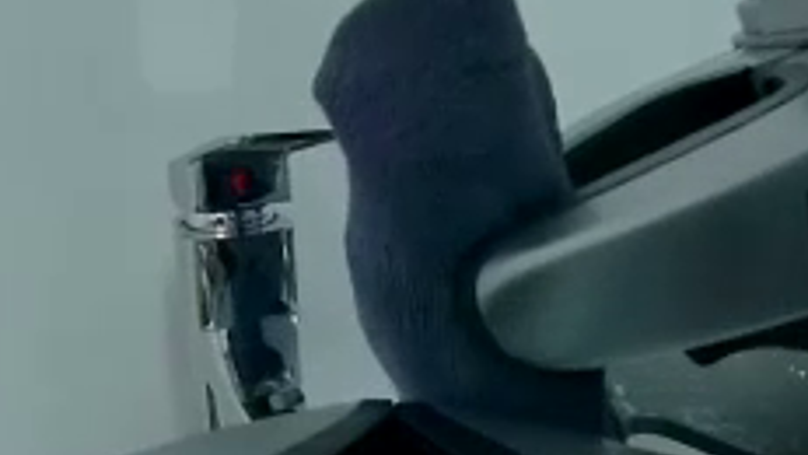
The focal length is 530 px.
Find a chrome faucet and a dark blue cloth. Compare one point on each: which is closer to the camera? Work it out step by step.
Chrome faucet: at (232, 190), depth ≈ 18.3 cm
Dark blue cloth: at (435, 103), depth ≈ 8.7 cm
Depths: 8.7 < 18.3
Closer: dark blue cloth
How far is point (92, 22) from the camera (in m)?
0.22
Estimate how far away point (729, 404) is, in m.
0.27
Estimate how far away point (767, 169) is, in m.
0.07
